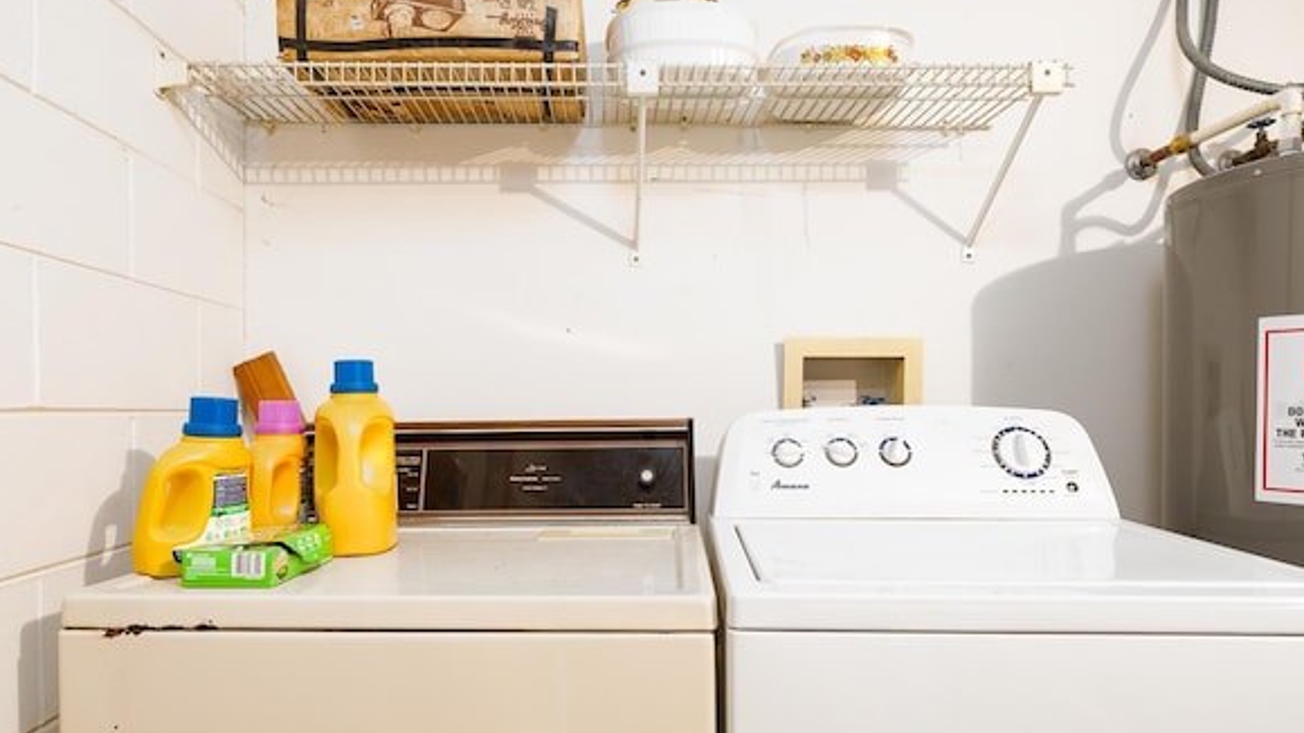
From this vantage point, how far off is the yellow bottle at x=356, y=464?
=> 1.24 m
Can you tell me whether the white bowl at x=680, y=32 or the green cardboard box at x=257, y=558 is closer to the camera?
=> the green cardboard box
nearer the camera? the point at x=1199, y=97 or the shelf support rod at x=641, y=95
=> the shelf support rod at x=641, y=95
